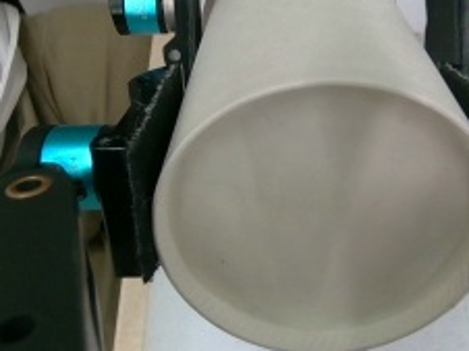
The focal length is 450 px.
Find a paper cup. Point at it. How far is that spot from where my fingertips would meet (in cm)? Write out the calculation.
Where the fingertips would meet: at (309, 148), depth ≈ 11.2 cm
Paper cup: at (330, 202), depth ≈ 7.4 cm
Forward = object depth - fingertip depth = 7.4 - 11.2 = -3.8 cm
Right of the fingertips ≈ 0.1 cm
Down from the fingertips ≈ 0.7 cm
Straight-line distance = sqrt(forward^2 + right^2 + down^2) = sqrt((-3.8)^2 + 0.1^2 + 0.7^2) = 3.9 cm
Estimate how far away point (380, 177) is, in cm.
7.2
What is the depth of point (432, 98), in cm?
6.6
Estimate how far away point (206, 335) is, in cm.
19.4
